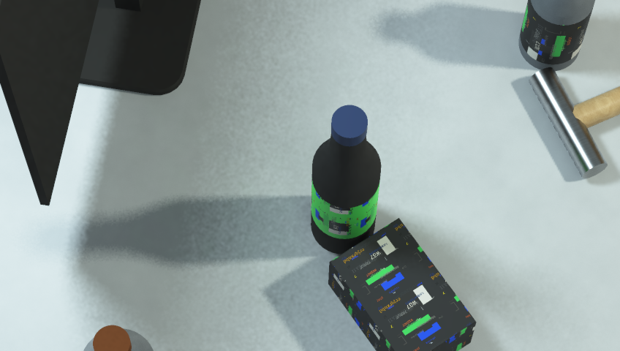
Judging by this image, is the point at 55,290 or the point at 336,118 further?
the point at 55,290

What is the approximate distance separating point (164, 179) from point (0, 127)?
0.550ft

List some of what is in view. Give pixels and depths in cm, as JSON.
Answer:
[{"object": "bottle", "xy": [345, 183], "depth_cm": 159.2}, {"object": "hammer", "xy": [575, 118], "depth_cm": 176.0}]

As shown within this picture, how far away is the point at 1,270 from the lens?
5.655 feet

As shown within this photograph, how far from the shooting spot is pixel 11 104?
4.796 ft

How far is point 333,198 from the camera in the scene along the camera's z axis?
5.289 ft

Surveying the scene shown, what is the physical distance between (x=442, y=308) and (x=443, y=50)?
0.292 meters

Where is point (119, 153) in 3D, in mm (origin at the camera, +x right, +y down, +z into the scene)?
(-181, -21, 1771)

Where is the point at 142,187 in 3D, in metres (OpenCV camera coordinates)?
(-0.158, 0.011, 1.757)

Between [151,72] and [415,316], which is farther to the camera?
[151,72]

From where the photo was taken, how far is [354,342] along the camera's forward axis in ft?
5.573

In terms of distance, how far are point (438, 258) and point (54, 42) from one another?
418 millimetres

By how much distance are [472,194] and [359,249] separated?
0.148 m

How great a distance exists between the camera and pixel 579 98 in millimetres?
1797

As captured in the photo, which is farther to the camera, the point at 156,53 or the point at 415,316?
the point at 156,53

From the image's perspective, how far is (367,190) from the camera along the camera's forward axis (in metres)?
1.606

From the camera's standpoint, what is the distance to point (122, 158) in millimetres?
1768

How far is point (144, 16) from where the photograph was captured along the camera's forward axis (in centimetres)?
181.7
